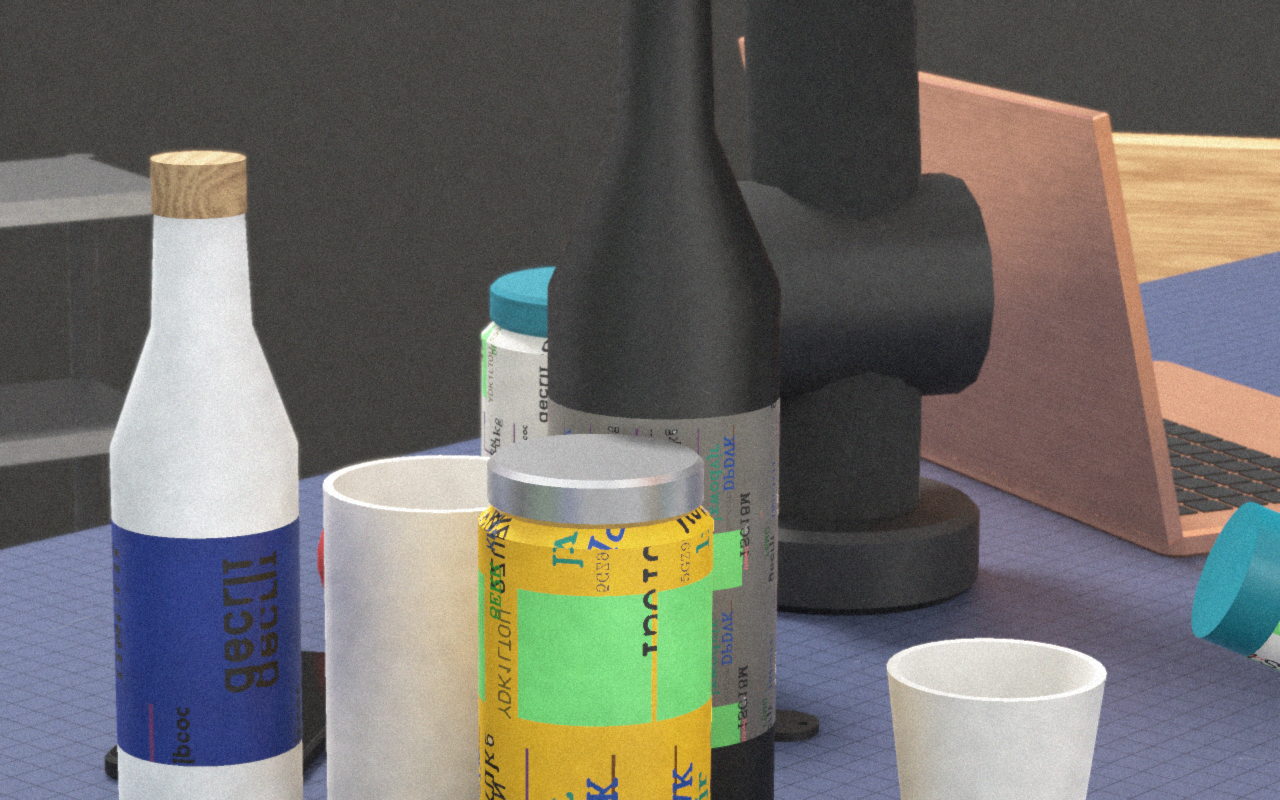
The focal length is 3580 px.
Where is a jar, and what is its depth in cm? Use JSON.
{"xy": [595, 621], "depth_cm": 107.5}
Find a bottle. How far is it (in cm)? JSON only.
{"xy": [205, 518], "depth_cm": 112.3}
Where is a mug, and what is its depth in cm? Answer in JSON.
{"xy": [403, 628], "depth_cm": 118.2}
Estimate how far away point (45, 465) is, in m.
4.744
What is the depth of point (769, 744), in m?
1.184
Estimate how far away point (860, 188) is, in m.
1.455
